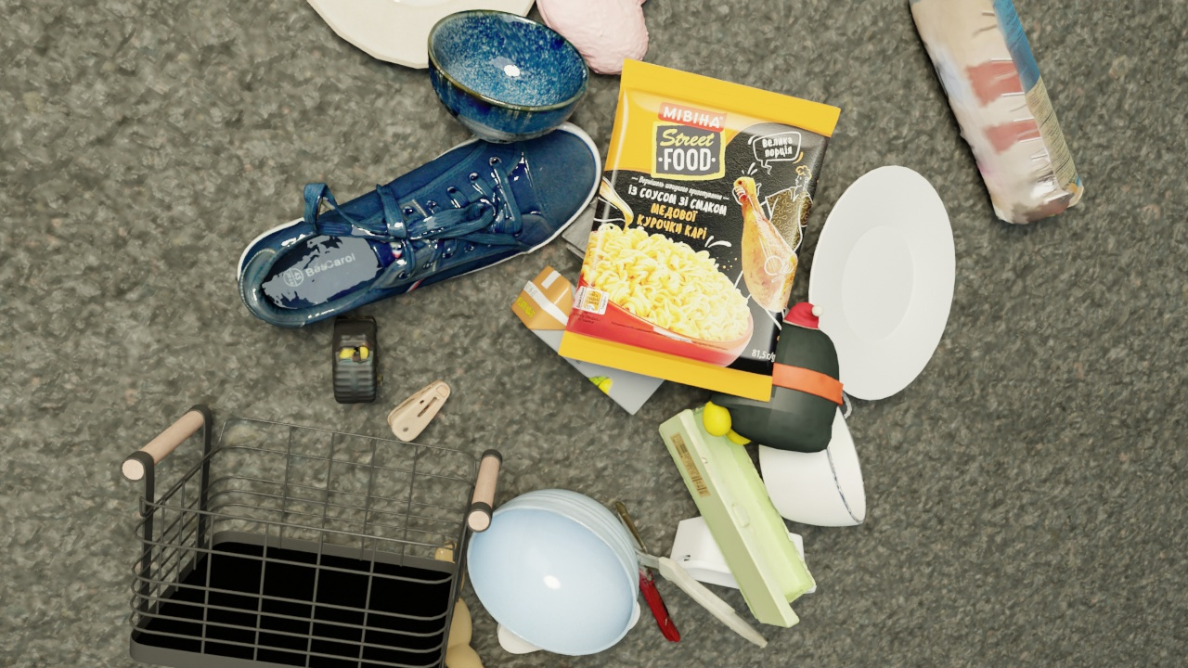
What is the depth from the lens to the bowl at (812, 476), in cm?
75.3
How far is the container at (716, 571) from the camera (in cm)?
79.0
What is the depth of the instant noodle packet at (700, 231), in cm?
62.3
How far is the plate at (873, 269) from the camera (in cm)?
76.6
